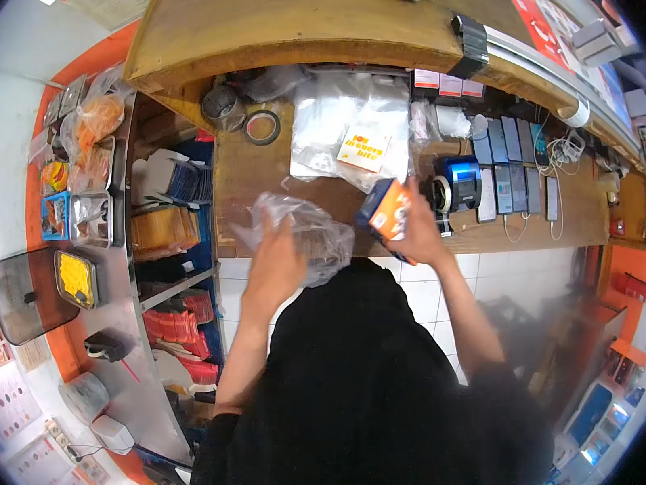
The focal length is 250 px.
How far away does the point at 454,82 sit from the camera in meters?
0.519

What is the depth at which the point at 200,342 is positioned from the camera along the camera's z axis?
1.381m

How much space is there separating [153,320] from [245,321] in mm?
1173

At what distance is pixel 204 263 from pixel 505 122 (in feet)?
5.545

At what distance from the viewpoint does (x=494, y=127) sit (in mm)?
624

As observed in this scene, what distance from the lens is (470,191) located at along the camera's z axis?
1.937ft

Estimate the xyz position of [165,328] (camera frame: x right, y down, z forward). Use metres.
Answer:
(-0.847, 0.472, 1.092)

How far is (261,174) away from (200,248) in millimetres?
958

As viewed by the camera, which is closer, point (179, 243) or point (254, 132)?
point (254, 132)

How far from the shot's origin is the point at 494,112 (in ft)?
2.027

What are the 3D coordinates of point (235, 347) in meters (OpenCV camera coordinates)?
(-0.128, 0.157, 0.330)

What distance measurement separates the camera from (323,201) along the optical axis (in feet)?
2.218

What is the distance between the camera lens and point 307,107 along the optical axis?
583mm

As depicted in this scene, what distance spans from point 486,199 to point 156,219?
4.666 ft

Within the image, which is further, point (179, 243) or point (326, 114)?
point (179, 243)

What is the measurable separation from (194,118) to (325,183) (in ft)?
1.272

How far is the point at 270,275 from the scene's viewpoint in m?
0.320

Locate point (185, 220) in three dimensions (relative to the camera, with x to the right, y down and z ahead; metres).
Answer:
(-0.758, -0.118, 1.225)

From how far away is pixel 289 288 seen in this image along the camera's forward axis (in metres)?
0.337

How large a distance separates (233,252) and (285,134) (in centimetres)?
37.0
